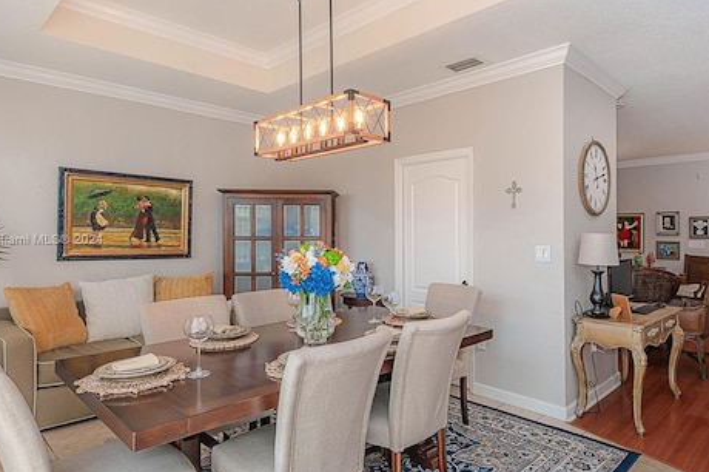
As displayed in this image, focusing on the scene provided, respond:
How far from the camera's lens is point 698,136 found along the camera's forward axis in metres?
5.64

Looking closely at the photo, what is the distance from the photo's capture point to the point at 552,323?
3275mm

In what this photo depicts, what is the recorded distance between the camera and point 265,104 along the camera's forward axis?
4686 mm

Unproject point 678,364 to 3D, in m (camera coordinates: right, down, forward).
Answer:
(3.35, 1.33, 4.51)

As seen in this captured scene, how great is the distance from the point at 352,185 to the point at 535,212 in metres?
2.08

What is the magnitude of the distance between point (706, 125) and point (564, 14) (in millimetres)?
3809

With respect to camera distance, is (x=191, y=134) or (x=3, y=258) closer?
(x=3, y=258)

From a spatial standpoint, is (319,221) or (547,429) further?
(319,221)

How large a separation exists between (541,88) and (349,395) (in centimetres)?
266

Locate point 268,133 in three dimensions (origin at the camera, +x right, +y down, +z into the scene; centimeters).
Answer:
(-55, -68, 319)

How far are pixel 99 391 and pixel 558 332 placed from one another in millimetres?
2805

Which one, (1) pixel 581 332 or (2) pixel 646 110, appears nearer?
(1) pixel 581 332

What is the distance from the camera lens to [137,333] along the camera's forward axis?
4.01m

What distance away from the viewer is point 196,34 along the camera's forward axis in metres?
3.87

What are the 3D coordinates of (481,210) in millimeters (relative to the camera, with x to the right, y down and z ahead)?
(1043, -206, 3722)

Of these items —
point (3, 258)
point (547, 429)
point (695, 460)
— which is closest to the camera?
point (695, 460)

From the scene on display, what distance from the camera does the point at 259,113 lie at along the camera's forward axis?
16.5ft

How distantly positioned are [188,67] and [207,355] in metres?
2.54

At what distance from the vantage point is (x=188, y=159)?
4.76 meters

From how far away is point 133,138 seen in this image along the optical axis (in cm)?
442

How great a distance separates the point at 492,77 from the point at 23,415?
135 inches

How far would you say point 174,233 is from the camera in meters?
4.63

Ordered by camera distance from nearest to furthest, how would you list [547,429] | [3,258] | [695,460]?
[695,460] → [547,429] → [3,258]
